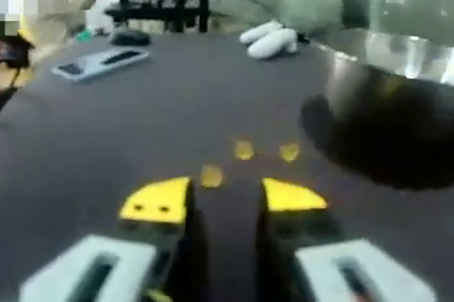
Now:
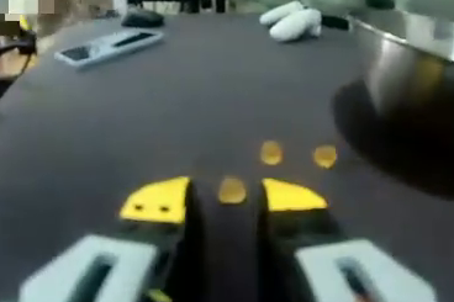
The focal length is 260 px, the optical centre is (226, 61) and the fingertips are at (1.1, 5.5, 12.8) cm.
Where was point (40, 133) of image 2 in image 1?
[44, 138]
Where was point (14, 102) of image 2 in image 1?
[17, 112]
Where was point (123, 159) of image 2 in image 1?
[120, 161]
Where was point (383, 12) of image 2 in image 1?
[344, 32]
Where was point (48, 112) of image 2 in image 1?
[50, 120]
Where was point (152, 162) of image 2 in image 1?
[144, 165]
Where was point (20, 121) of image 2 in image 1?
[23, 128]
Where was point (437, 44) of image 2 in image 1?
[391, 59]
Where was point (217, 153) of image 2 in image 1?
[200, 154]
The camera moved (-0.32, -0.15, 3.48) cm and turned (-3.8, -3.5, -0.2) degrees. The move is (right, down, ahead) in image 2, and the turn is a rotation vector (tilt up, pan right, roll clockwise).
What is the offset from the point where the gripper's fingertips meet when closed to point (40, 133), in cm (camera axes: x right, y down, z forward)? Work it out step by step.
Same point in image 1: (44, 138)
Lens distortion: noticeable, but triangulation still works here
Without the rotation = (44, 138) rotated by (3.8, 3.5, 0.2) degrees = (69, 116)
Parallax in x = 69 - 40 = 29 px
Pixels from centre = 69 - 226 = -157 px
Depth = (focal length * move right - pixels from centre * move ahead) / parallax = (260 * (-0.32) - (-157) * 3.48) / 29 = (-83.2 - (-546.36)) / 29 = 463.16 / 29 = 16.0 cm
Right of the camera ~ -14.6 cm
Down from the camera ~ 5.7 cm
From the fingertips = (right, down, depth) - fingertips = (-14.6, 5.7, 16.0) - (1.1, 5.5, 12.8) = (-15.7, 0.2, 3.2) cm
Between the fingers? no
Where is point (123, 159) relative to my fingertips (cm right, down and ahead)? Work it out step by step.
Same point in image 1: (120, 161)
Lens distortion: noticeable, but triangulation still works here
Without the rotation = (120, 161) rotated by (3.8, 3.5, 0.2) degrees = (140, 139)
Parallax in y = 139 - 159 = -20 px
Pixels from centre = 139 - 61 = 78 px
Depth = (focal length * move down - pixels from centre * move ahead) / parallax = (260 * (-0.15) - 78 * 3.48) / (-20) = (-39 - 271.44) / (-20) = -310.44 / (-20) = 15.5 cm
Right of the camera ~ -6.8 cm
Down from the camera ~ 6.6 cm
From the fingertips = (right, down, depth) - fingertips = (-6.8, 6.6, 15.5) - (1.1, 5.5, 12.8) = (-7.9, 1.1, 2.7) cm
Between the fingers? no
